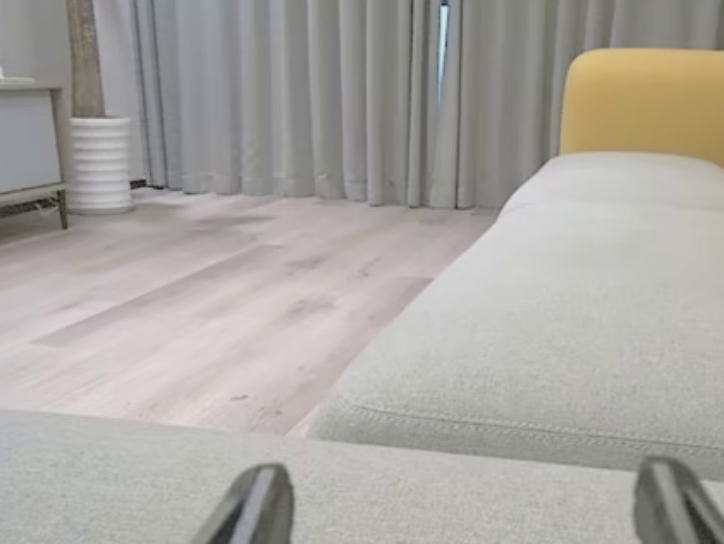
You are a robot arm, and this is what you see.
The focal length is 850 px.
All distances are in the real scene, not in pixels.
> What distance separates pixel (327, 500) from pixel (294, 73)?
12 feet
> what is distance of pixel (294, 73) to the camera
13 feet
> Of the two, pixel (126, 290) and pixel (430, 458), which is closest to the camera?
pixel (430, 458)
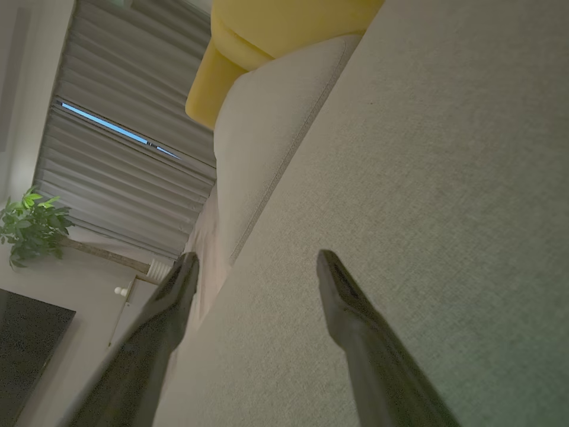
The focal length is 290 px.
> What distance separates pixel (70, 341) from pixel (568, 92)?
10 feet
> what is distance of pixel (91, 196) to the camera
11 feet
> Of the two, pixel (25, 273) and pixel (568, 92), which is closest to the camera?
pixel (568, 92)
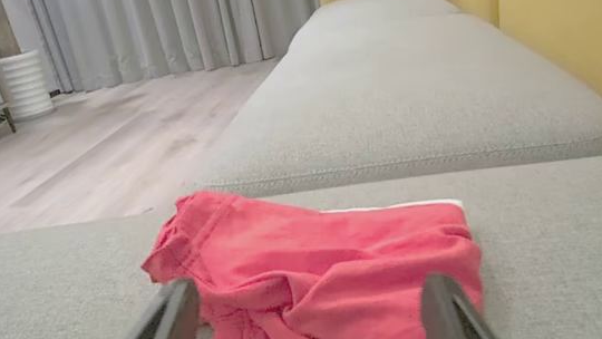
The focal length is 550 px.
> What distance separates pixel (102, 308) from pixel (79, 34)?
13 feet
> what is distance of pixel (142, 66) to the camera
13 feet
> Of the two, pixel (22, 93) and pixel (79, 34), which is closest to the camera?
pixel (22, 93)
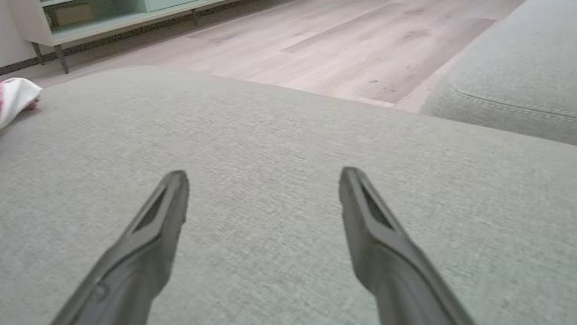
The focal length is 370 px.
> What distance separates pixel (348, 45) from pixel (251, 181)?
5 feet
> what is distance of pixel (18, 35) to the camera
6 feet
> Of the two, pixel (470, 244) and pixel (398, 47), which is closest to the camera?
pixel (470, 244)
